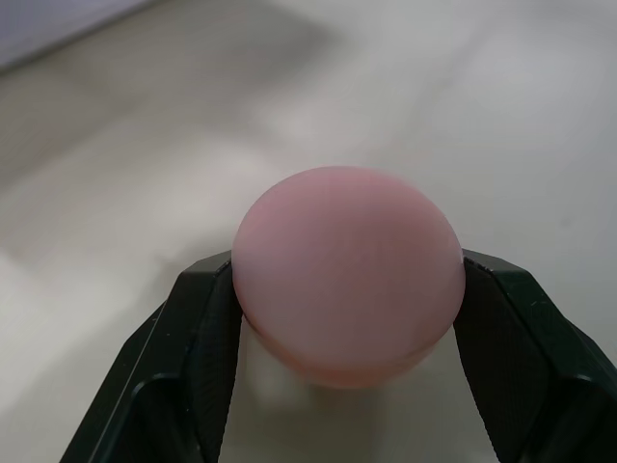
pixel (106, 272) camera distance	110 millimeters.
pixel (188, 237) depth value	115 millimeters.
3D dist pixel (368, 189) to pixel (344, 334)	34 millimeters.
